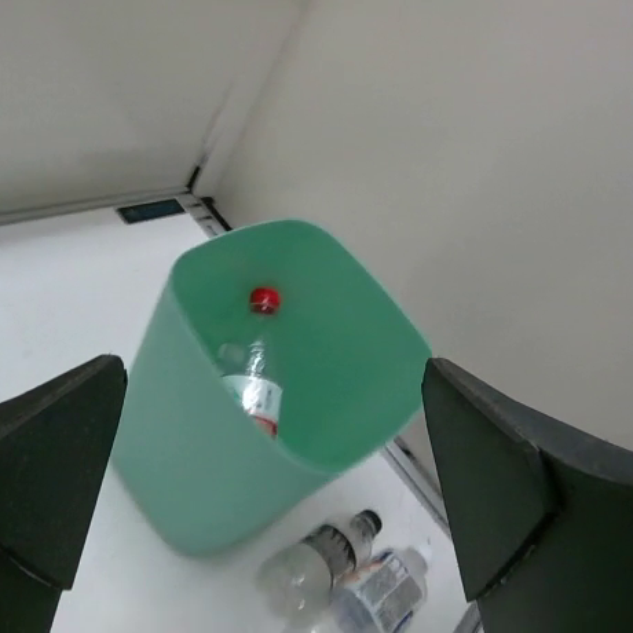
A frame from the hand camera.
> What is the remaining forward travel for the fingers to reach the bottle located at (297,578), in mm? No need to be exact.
about 43 mm
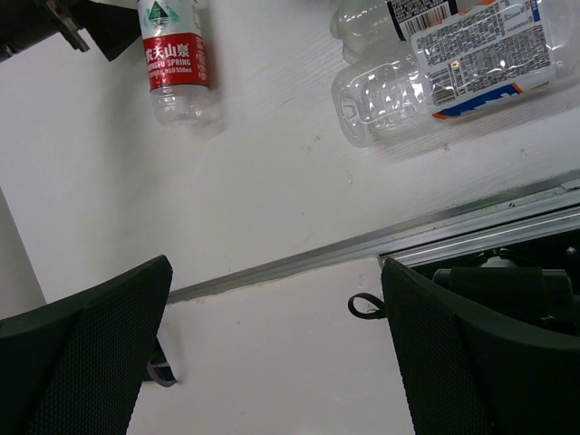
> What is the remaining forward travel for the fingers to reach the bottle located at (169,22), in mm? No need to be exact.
about 302 mm
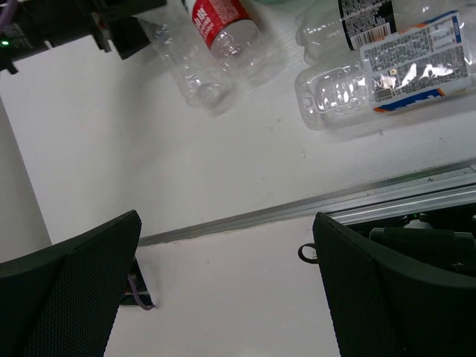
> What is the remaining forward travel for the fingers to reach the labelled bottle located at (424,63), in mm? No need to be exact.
about 137 mm
